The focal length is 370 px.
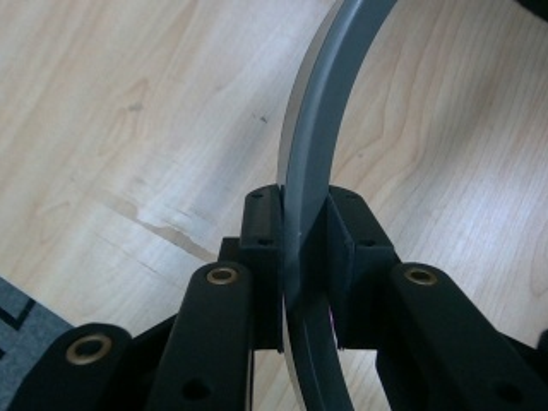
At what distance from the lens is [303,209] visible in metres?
0.09

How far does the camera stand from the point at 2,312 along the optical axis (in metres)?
0.89

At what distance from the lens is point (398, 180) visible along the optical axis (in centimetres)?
23.1

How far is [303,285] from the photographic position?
0.10m

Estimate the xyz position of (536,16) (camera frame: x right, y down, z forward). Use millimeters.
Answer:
(168, -121, 240)

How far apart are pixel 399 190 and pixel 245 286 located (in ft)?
0.59

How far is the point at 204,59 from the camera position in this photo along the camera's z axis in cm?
25.6

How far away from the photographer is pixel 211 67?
0.25m

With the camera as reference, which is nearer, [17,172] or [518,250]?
[518,250]

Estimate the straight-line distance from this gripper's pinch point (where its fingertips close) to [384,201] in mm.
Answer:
131

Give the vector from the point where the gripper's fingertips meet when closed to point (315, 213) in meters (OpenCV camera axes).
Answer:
(0.003, -0.006, -0.018)

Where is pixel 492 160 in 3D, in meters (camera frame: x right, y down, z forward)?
(0.133, -0.028, 0.228)

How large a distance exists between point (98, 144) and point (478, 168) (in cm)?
24.7

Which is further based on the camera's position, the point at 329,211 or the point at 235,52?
the point at 235,52

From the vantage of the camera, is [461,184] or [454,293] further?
[461,184]

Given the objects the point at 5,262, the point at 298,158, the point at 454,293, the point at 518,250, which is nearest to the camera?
the point at 454,293

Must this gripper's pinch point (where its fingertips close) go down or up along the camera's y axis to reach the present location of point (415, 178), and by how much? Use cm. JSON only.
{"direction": "up", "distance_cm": 2.4}

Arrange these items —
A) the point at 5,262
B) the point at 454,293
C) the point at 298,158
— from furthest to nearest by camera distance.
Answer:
the point at 5,262 → the point at 298,158 → the point at 454,293

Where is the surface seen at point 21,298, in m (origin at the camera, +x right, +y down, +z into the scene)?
(-0.616, 0.228, 0.888)

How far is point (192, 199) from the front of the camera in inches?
9.44

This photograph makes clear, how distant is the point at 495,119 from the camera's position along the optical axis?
232 mm

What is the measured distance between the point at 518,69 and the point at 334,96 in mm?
208

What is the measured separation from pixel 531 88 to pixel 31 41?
345 millimetres

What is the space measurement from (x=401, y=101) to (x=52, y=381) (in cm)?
23.6

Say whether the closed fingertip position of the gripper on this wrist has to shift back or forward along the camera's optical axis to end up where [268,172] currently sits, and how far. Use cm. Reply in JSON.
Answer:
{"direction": "forward", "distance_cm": 12.5}

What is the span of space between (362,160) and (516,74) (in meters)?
0.11

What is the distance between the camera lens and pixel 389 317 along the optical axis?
74 millimetres
